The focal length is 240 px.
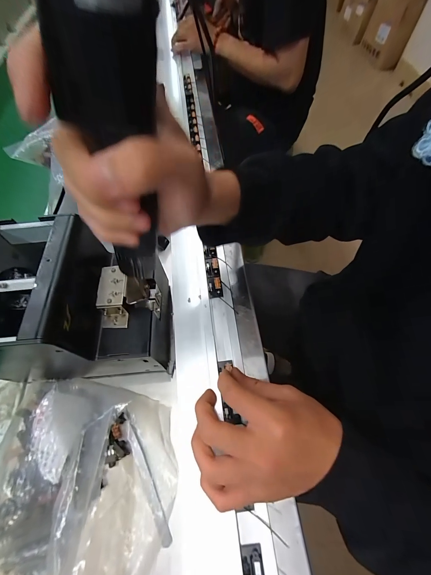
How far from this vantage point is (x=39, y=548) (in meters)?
0.177

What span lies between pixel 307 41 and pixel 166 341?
0.787 meters

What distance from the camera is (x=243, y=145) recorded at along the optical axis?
86.4 cm

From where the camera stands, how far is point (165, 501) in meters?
0.237

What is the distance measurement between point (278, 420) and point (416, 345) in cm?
19.2

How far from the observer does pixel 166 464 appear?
0.250m

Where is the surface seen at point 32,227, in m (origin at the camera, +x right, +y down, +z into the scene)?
(-0.179, -0.059, 0.236)

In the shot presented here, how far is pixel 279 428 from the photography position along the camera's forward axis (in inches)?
7.27

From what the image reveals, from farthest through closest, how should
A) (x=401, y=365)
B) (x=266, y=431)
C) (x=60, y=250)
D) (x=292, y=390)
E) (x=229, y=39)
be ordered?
(x=229, y=39)
(x=401, y=365)
(x=292, y=390)
(x=60, y=250)
(x=266, y=431)

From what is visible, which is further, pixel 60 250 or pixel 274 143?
pixel 274 143

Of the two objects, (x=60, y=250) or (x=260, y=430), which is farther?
(x=60, y=250)

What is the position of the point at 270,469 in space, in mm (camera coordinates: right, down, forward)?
(42, 140, 186)

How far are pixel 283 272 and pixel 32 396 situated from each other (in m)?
0.455

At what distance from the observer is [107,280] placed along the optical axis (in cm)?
24.4

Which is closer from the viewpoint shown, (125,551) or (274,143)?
(125,551)

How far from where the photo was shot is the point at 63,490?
0.569 ft

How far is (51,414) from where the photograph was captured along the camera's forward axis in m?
0.251

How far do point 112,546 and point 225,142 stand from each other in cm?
99.7

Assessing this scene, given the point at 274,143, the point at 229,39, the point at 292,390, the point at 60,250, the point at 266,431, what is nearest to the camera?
the point at 266,431

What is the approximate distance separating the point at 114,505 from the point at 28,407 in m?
0.143

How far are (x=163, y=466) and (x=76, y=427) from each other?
0.324 ft

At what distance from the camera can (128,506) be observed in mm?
240

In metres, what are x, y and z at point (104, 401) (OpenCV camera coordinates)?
(-0.132, 0.136, 0.287)
